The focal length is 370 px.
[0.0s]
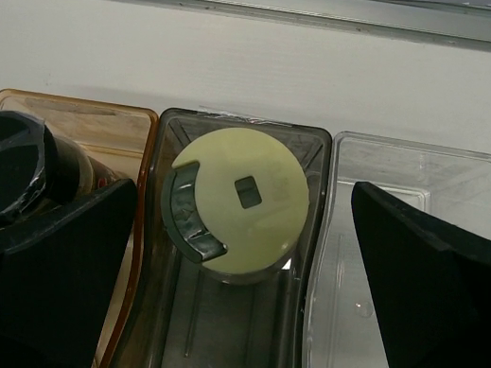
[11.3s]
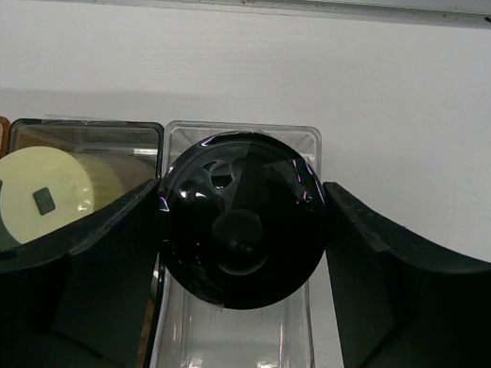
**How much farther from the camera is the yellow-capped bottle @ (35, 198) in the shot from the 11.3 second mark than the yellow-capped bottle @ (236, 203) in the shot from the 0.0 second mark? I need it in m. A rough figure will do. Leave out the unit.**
0.02

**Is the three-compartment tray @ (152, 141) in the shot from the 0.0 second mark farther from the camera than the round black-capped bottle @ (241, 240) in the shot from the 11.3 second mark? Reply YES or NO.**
YES.

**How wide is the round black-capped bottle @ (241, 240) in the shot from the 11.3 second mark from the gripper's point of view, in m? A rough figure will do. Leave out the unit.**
0.06

